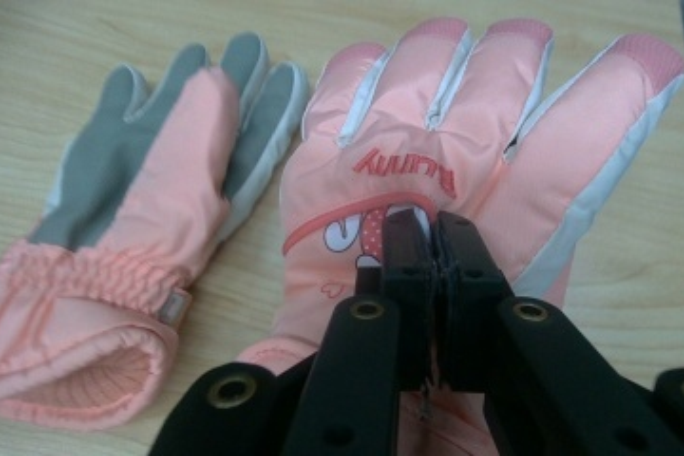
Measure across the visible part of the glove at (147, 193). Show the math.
Physical span ≈ 17.1 cm
Opposite edges: (27, 420), (214, 67)
Span in pixels = sqrt((214 - 27)^2 + (420 - 67)^2) = 399 px
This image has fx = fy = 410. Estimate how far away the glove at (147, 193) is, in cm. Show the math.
Depth = focal length * physical span / span in pixels = 410 * 17.1 / 399 = 17.6 cm
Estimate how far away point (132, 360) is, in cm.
17.5
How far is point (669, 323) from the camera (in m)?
0.21
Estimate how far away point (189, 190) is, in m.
0.18
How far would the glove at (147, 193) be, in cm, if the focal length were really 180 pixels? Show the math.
Depth = focal length * physical span / span in pixels = 180 * 17.1 / 399 = 7.7 cm
